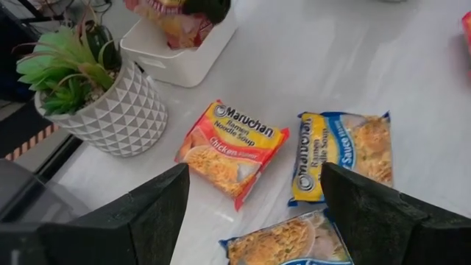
If you crop this photo from the bottom edge upward, is the blue-trimmed packet at column 287, row 243 the last of the two to be cut away, compared with the orange chicken packet at column 232, row 151?
Answer: No
If you push the blue-trimmed packet at column 287, row 243 sideways from its right side, as seen from the camera, does it move away from the gripper or toward the gripper?
Answer: Toward the gripper
